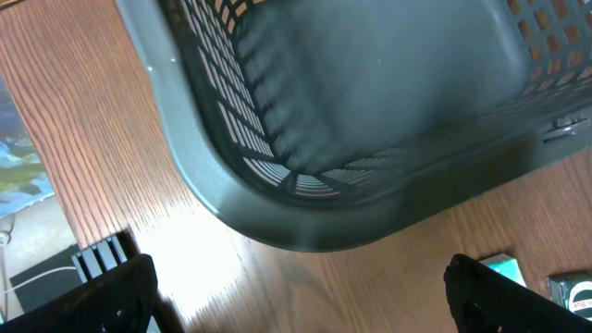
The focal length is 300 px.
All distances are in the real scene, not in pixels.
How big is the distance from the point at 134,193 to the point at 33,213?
1011mm

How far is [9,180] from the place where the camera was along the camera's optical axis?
79.6cm

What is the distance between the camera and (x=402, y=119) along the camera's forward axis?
1.340 ft

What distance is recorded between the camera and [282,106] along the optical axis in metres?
0.40

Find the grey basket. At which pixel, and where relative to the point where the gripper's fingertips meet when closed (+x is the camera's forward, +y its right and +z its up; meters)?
(370, 111), offset (0.313, 0.100, 0.110)

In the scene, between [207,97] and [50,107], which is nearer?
[207,97]

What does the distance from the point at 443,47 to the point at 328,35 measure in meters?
0.16

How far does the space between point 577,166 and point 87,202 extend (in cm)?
68.2

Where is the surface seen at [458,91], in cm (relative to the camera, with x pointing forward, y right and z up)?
(41.4, 22.3, 10.6)

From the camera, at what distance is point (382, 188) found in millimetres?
159

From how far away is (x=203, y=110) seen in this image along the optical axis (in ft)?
0.50

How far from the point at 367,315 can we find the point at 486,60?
0.39 m

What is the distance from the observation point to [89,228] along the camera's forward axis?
390 millimetres

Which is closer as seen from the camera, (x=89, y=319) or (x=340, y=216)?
(x=89, y=319)

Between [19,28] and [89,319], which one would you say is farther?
[19,28]

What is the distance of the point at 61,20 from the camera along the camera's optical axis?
0.41 meters

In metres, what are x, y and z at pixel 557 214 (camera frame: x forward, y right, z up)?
(0.419, 0.366, -0.066)

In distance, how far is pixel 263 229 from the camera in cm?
14.9
